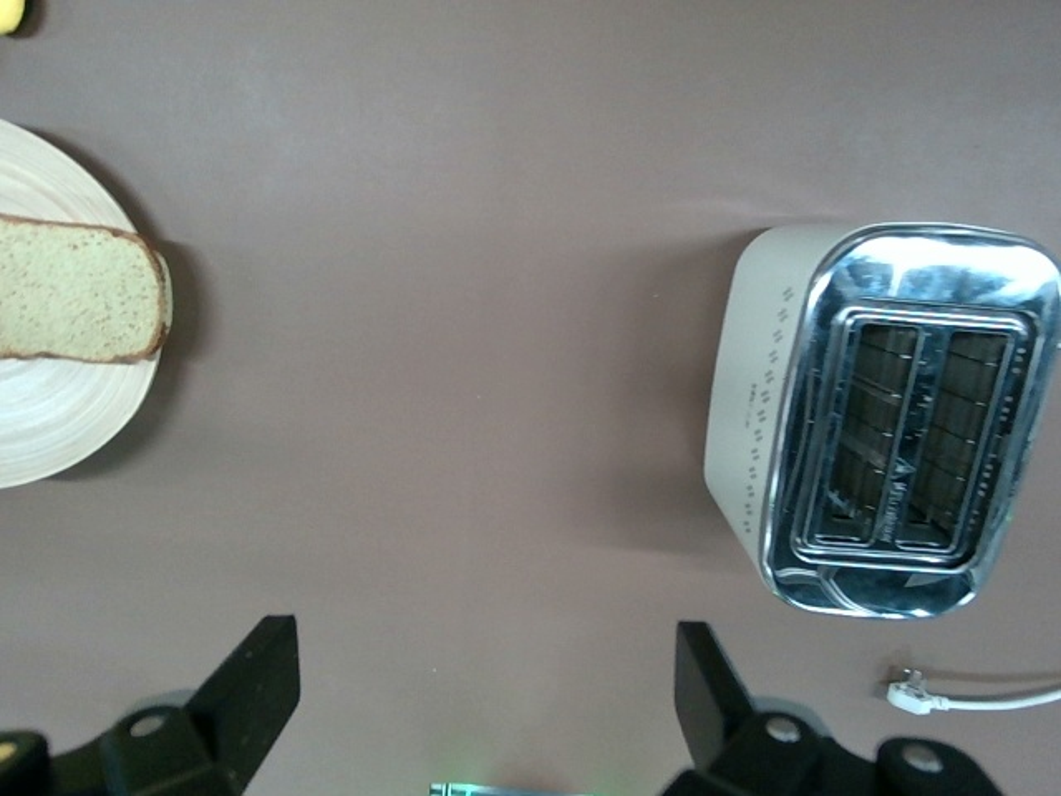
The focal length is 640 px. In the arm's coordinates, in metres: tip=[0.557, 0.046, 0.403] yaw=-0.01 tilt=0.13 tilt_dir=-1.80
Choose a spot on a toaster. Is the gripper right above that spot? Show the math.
Toaster: at (886, 364)
Going straight down, the gripper lands at: (530, 359)
Error right in the image ≈ 0.221 m
Error up in the image ≈ 0.024 m
Image right, in the arm's axes = (cos(yaw), sin(yaw)) = (cos(-0.01), sin(-0.01)) = (1.000, -0.010)
Image up, in the arm's axes = (-sin(yaw), cos(yaw)) = (0.010, 1.000)
Move = error right × image right + error up × image up = 0.221 × (1.000, -0.010) + 0.024 × (0.010, 1.000) = (0.221, 0.022) m
Target = tip + move = (0.557, 0.046) + (0.221, 0.022) = (0.778, 0.068) m
Distance to move = √(0.221² + 0.022²) = 0.222 m
Lined up (within 0.02 m)? 0.222 ≥ 0.02, so no
